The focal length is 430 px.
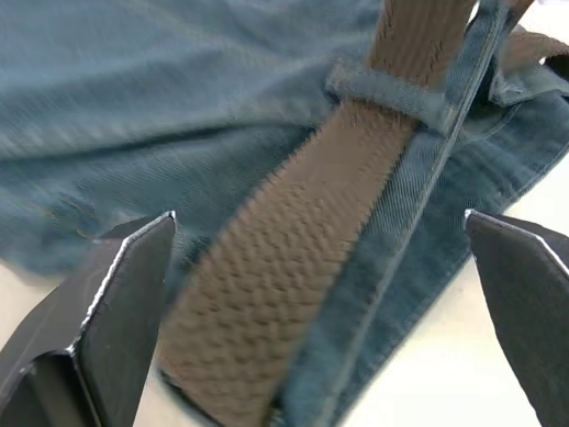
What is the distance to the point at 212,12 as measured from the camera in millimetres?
250

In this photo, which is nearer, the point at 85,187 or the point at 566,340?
the point at 566,340

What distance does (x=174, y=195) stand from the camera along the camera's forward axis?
16.2 centimetres

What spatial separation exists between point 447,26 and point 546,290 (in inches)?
5.01

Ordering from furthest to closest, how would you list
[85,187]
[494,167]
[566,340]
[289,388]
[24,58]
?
[494,167] > [24,58] > [85,187] > [289,388] > [566,340]

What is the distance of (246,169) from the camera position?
0.180m

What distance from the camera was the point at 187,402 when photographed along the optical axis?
119 millimetres

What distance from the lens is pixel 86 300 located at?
6.5cm

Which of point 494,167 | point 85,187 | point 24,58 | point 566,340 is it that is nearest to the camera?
point 566,340

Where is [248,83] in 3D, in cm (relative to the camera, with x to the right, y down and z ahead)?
(-1.8, -6.4, 21.3)

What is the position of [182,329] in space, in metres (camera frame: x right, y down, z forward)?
(-0.028, 0.032, 0.120)

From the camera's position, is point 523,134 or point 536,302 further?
point 523,134

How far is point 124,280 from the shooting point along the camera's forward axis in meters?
0.072

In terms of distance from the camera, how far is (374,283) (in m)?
0.154

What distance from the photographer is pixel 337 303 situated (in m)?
0.148

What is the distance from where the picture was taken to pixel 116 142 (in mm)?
169

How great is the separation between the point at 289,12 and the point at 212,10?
0.054 meters

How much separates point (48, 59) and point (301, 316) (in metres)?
0.161

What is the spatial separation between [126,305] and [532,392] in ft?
0.237

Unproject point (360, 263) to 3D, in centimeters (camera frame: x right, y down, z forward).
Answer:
(2.7, 1.8, 15.6)

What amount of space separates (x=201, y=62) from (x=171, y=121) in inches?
2.08
